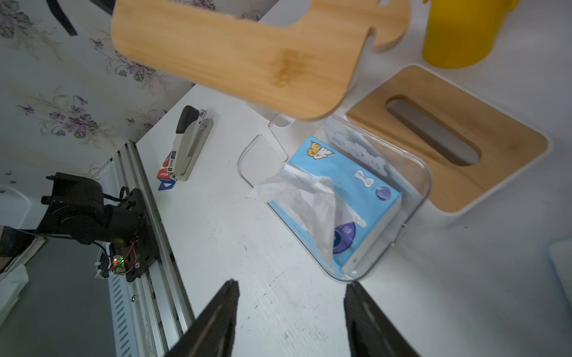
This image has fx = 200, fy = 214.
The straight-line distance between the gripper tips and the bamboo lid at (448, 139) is 24.0 cm.
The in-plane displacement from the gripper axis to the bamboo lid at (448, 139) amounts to 17.9 cm right and 2.3 cm up.
